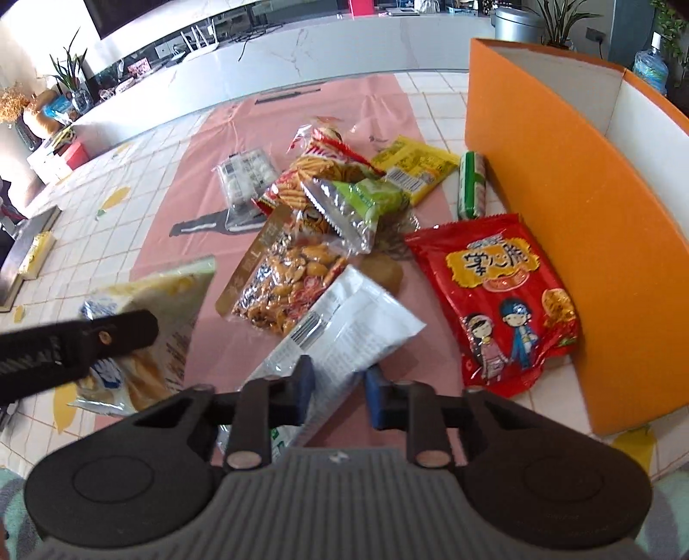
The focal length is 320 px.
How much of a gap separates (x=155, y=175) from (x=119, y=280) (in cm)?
17.0

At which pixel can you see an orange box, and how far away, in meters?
[560, 194], 0.155 meters

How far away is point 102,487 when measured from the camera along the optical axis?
0.125 feet

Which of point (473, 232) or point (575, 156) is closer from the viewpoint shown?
point (575, 156)

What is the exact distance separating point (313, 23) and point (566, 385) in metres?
1.71

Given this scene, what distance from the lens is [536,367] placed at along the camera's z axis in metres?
0.15

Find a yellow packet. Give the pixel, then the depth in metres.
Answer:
(413,163), 0.258 metres

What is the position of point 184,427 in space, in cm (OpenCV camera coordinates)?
(-3.6, 3.1, 6.3)

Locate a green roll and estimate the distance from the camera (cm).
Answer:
[471, 185], 22.4 cm

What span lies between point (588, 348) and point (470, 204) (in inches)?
5.08

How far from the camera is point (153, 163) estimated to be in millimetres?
376

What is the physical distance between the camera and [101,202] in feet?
1.18

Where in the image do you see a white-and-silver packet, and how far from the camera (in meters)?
(344, 327), 0.140 meters

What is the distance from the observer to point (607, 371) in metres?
0.13

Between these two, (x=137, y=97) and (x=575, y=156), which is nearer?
(x=575, y=156)

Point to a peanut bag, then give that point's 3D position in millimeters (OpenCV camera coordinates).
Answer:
(283,284), at (-35, -4, 200)

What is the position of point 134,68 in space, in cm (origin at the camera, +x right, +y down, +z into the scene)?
(-127.0, -136.5, 131.5)

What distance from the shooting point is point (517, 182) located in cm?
20.4

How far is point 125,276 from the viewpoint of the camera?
0.26 m

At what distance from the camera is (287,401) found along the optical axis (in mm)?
86

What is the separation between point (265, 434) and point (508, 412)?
0.06 metres

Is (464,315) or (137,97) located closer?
(464,315)

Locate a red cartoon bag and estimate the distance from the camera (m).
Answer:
(504, 293), 0.171 m
